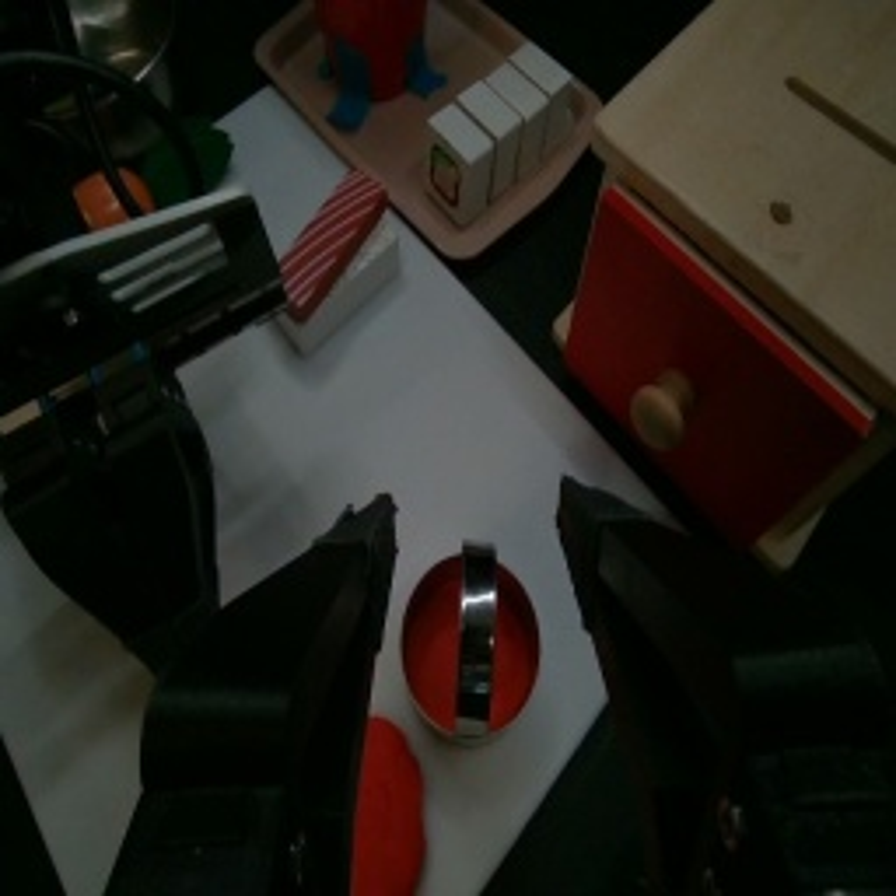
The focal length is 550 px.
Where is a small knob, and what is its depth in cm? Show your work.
Location: (659, 407)
Opposite edges: (631, 401), (685, 415)
Size in the image = √((685 − 631)² + (415 − 401)²) = 56 px
Real size ≈ 2.2 cm
Distance from the camera = focal length × real size / size in the image = 550 × 2.2 / 56 = 21.6 cm
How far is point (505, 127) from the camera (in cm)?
31.9
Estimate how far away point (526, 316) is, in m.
0.32
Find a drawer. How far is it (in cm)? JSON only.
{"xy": [722, 400], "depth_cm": 21.9}
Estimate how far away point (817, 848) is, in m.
0.06
